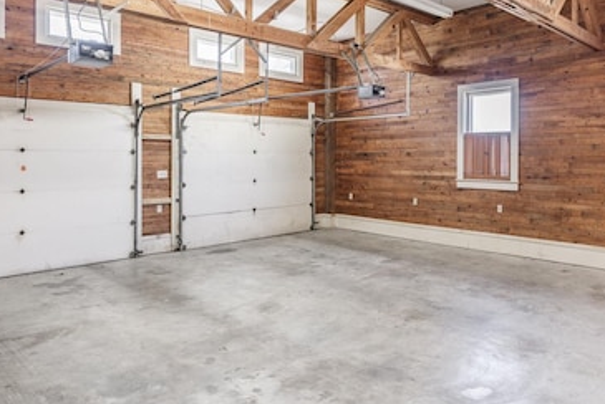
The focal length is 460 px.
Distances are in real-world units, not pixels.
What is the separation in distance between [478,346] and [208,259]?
4264mm

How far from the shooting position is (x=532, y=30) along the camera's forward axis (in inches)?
232

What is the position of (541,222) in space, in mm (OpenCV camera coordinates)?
(3314, 280, 6030)

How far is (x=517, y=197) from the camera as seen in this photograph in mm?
6264

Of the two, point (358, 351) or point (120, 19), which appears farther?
point (120, 19)

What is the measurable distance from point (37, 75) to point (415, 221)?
19.2ft

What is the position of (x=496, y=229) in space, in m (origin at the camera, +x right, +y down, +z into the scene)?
(2.90, 0.40, 6.56)

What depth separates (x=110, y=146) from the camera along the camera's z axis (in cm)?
668

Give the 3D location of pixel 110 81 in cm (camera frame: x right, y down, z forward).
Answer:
(-264, -171, 660)

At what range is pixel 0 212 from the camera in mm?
5965

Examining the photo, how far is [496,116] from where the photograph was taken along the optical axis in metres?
6.54

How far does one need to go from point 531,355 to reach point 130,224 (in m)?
5.58

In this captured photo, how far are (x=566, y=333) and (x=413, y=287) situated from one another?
169cm

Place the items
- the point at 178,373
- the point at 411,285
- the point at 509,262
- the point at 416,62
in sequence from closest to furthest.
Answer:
the point at 178,373 < the point at 411,285 < the point at 509,262 < the point at 416,62

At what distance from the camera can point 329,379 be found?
118 inches

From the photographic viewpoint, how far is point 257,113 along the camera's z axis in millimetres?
8186

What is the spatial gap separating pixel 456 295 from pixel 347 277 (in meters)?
1.34

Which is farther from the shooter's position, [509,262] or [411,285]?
[509,262]

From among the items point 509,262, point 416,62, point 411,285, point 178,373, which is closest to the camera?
point 178,373

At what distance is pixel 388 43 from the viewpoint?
7607mm

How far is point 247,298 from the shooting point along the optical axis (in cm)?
477

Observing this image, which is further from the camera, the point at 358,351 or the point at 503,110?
the point at 503,110

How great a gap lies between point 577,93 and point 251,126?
5.16 m
